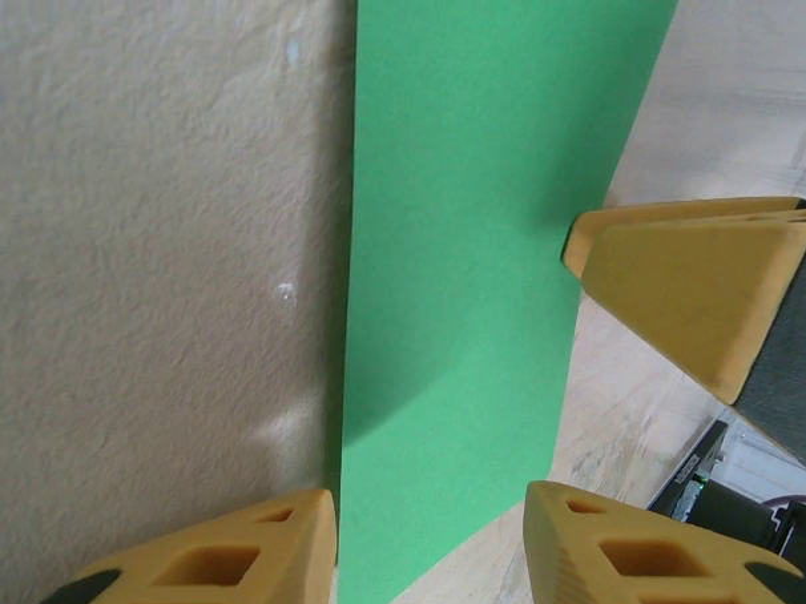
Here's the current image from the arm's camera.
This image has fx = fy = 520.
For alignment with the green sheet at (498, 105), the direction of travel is right.
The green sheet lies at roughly four inches from the camera.
